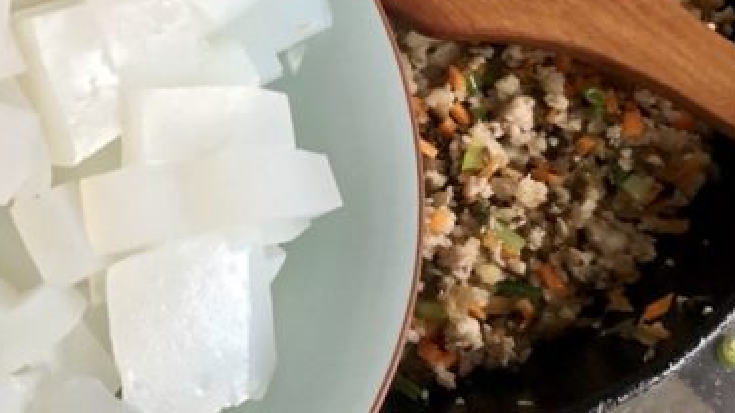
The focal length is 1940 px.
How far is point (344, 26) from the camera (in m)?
0.403
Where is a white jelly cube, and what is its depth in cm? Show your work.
Position in the image: (204, 196)
Opposite edges: (83, 212), (332, 178)
Apparent size = √((332 − 83)² + (212 − 178)²) = 251 px
True size ≈ 4.8 cm
Depth = focal length × true size / apparent size = 1940 × 4.8 / 251 = 37.1 cm
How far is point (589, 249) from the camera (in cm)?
47.0
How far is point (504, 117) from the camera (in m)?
0.471
